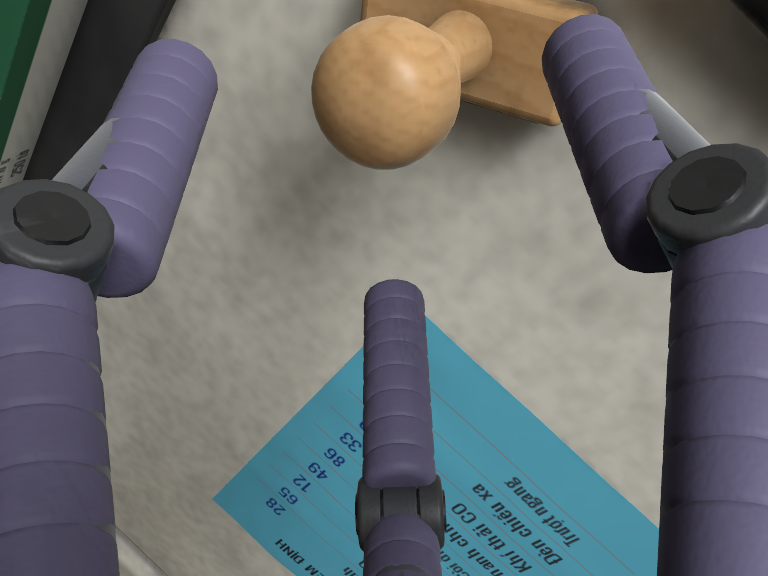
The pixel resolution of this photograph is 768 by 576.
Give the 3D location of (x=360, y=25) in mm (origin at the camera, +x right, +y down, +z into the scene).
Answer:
(-5, -53, 143)

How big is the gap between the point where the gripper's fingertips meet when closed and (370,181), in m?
0.11

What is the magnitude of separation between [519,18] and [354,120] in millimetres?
63

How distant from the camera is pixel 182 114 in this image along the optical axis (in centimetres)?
10.5

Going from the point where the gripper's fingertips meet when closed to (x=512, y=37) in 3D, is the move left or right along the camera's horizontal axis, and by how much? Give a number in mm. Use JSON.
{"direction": "right", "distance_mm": 32}

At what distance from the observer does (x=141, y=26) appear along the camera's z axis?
0.24 meters

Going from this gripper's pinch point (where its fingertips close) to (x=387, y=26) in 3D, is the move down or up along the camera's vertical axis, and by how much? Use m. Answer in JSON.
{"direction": "up", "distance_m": 0.034}

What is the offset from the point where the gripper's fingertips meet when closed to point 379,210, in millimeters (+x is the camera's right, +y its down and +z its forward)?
(-2, -9, 117)

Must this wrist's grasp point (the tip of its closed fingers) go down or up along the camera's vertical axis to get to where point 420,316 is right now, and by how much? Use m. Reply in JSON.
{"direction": "down", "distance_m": 0.025}

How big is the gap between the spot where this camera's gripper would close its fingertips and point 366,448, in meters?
0.05

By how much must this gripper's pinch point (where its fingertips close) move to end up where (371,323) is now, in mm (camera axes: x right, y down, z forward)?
(-3, 26, 25)

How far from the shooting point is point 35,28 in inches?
9.26

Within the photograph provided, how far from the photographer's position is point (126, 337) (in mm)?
357

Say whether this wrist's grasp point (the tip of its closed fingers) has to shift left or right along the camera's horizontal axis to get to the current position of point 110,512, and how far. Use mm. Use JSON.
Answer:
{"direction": "left", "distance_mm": 26}

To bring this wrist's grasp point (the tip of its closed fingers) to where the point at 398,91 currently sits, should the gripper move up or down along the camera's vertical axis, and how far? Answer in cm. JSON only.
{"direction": "up", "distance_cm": 2.0}

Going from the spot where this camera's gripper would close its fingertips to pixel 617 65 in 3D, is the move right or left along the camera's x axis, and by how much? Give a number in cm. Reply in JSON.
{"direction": "right", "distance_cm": 3.4}

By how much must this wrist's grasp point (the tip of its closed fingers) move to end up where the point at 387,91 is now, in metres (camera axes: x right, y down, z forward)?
(0.000, -0.020, 0.009)

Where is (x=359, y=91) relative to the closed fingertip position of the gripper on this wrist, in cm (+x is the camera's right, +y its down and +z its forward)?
(-0.5, -2.0, 1.0)

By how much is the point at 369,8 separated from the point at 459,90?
58mm
